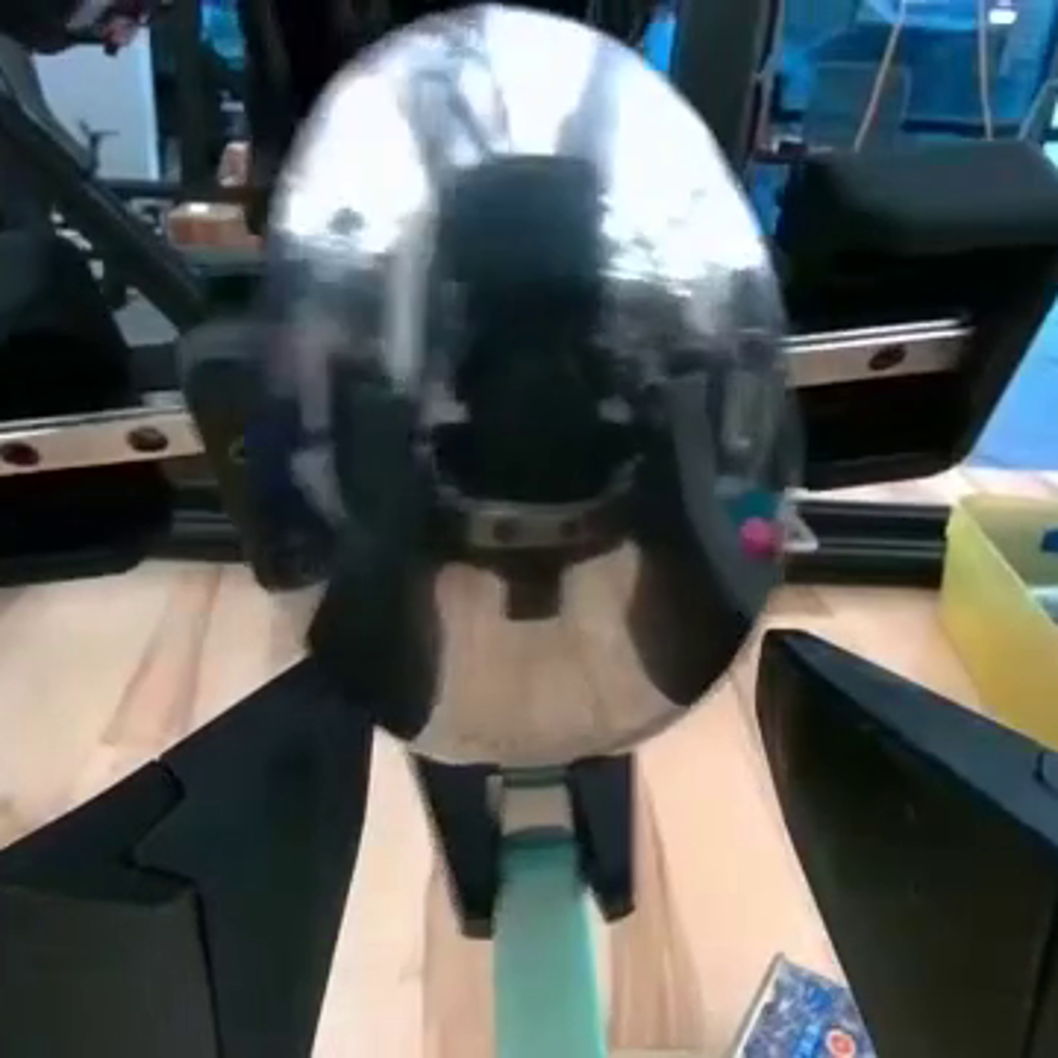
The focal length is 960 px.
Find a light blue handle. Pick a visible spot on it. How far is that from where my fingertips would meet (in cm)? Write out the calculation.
Where the fingertips would meet: pixel (589, 689), depth ≈ 10.9 cm
Light blue handle: pixel (539, 971), depth ≈ 10.3 cm
Forward = object depth - fingertip depth = 10.3 - 10.9 = -0.6 cm
Right of the fingertips ≈ -0.6 cm
Down from the fingertips ≈ 2.9 cm
Total distance = √(forward² + right² + down²) = √((-0.6)² + (-0.6)² + 2.9²) = 3.0 cm
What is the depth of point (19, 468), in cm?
14.8
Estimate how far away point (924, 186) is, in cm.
13.5
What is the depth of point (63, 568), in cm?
16.6
